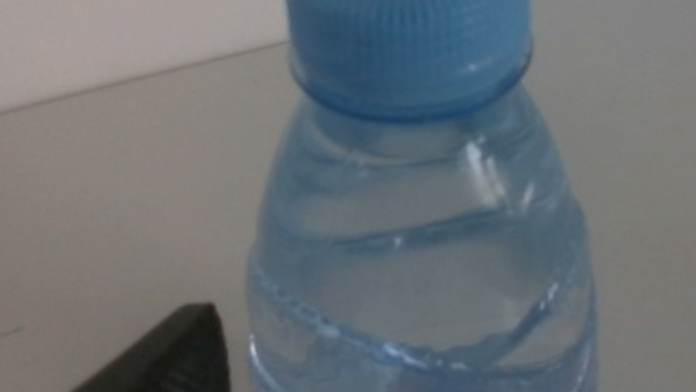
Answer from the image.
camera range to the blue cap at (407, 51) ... 36 cm
